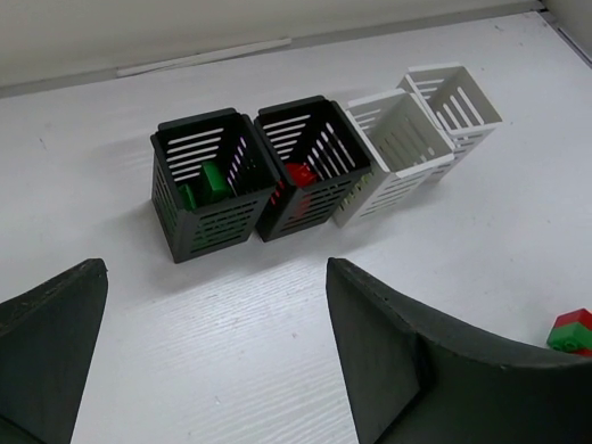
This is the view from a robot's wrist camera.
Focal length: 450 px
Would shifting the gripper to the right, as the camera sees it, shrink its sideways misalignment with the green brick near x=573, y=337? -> yes
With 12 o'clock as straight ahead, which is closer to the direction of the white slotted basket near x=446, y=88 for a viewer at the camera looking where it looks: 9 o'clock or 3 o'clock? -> 3 o'clock
